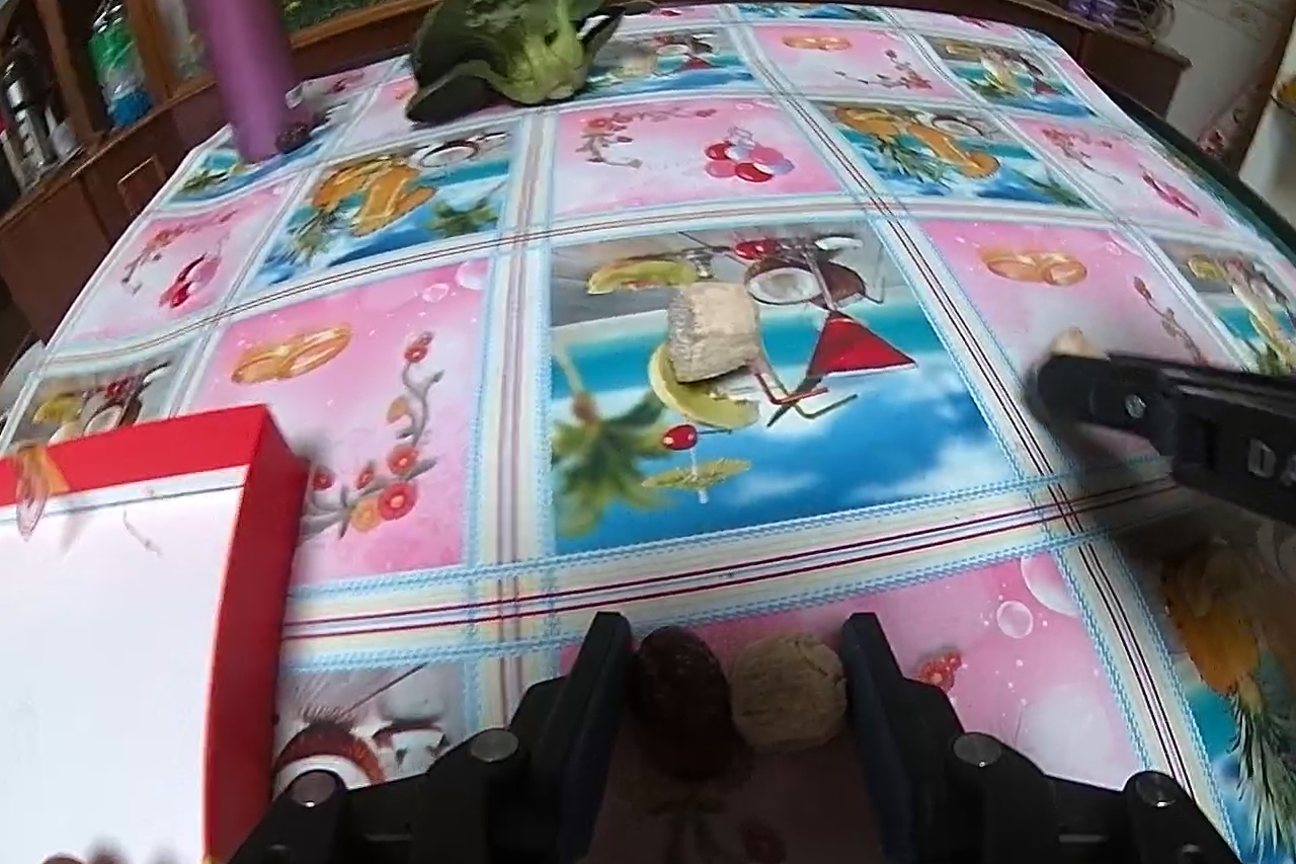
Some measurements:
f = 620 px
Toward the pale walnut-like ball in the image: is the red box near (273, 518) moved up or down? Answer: Down.
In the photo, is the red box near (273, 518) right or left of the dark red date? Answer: Left.
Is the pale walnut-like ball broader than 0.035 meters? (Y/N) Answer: N.
